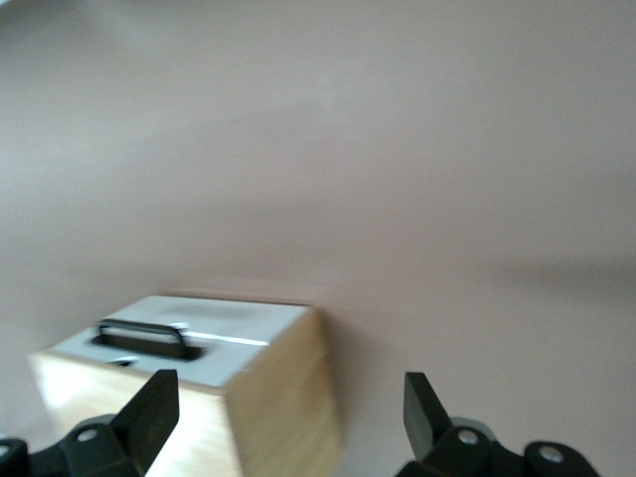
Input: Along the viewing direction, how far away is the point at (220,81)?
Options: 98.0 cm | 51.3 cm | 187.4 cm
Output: 51.3 cm
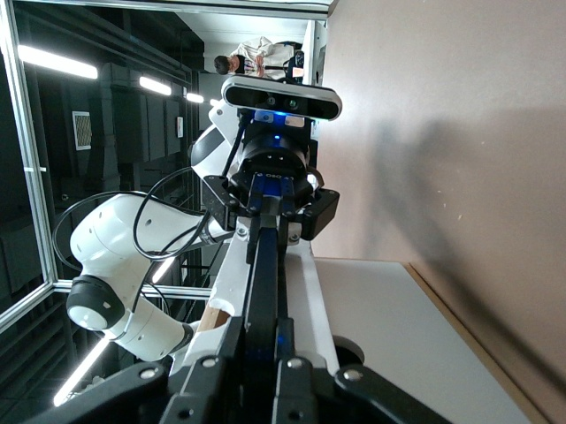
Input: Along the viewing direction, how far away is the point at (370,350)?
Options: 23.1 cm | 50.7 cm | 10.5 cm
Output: 23.1 cm
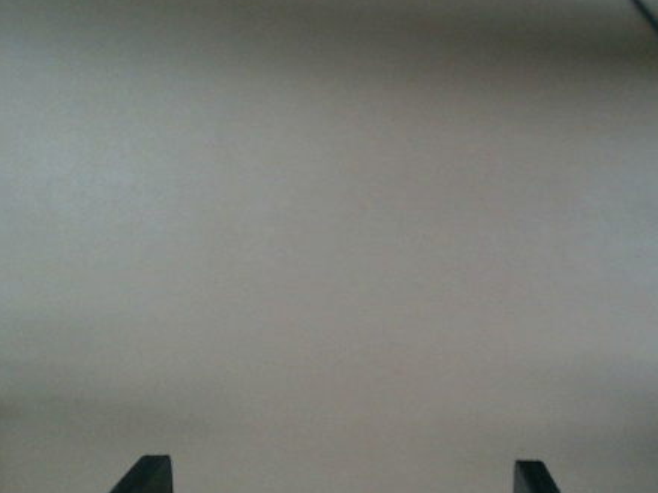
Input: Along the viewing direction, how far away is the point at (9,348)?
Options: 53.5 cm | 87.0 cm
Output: 53.5 cm
